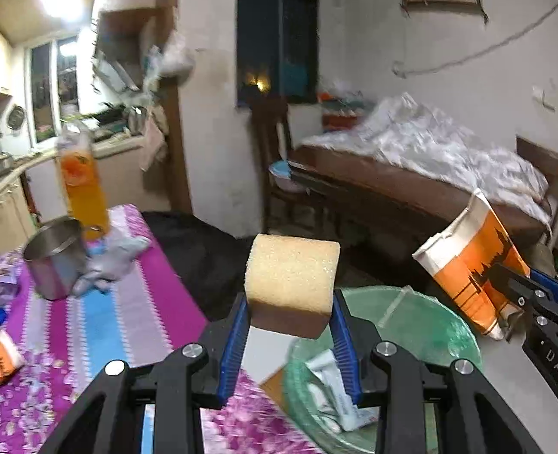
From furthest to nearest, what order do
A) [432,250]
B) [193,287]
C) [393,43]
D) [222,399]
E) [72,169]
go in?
[393,43] → [193,287] → [72,169] → [432,250] → [222,399]

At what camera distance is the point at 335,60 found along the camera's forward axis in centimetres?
185.0

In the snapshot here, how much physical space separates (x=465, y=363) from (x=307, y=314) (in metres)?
0.07

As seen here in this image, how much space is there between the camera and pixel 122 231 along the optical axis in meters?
0.53

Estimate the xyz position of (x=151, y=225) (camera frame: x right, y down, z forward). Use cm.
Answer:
(-74.6, -1.4, 141.7)

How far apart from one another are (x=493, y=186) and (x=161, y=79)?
1.58 m

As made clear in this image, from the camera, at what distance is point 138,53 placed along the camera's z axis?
1621 millimetres

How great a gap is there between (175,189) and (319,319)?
1599mm

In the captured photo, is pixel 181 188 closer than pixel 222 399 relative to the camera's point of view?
No

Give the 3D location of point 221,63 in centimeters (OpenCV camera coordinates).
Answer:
(-34.3, -95.1, 129.3)

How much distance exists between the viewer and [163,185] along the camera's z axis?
1625mm

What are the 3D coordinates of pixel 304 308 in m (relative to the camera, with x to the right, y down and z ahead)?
(0.011, 0.034, 0.107)

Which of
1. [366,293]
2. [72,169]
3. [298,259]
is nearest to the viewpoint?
[298,259]

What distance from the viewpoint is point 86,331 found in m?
0.28

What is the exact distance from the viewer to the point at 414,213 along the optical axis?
1.916 ft

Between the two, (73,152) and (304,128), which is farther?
(304,128)

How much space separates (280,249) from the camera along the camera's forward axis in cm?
12.1

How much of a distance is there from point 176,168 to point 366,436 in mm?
1470

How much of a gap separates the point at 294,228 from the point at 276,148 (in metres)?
0.61

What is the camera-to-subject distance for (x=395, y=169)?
32.25 inches

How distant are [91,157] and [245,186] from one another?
132.6 cm

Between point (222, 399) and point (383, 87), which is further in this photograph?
point (383, 87)

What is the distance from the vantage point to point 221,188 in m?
1.64
